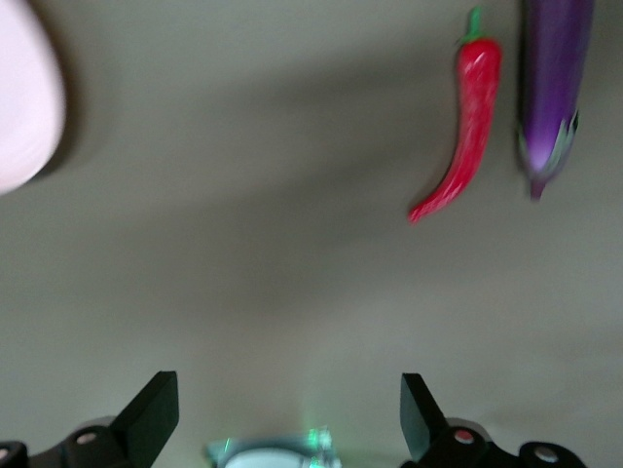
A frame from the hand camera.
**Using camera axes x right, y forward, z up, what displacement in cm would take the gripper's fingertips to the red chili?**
[13.0, 10.8, 18.9]

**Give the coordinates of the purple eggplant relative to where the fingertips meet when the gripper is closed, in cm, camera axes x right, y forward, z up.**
[17.3, 8.6, 20.6]

